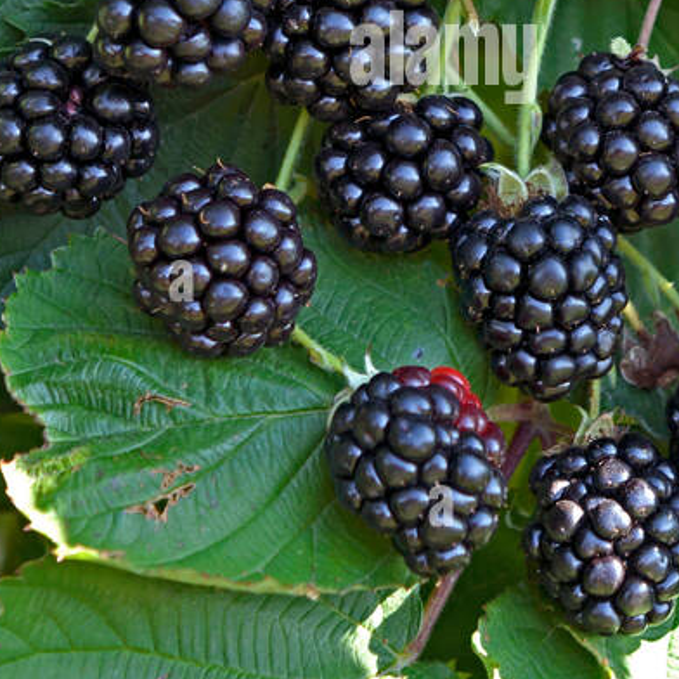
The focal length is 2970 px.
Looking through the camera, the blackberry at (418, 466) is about 12.8 inches away.
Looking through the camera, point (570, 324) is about 13.0 inches away.
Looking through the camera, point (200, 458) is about 12.9 inches away.
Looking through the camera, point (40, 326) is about 12.9 inches away.
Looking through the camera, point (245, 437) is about 13.1 inches away.
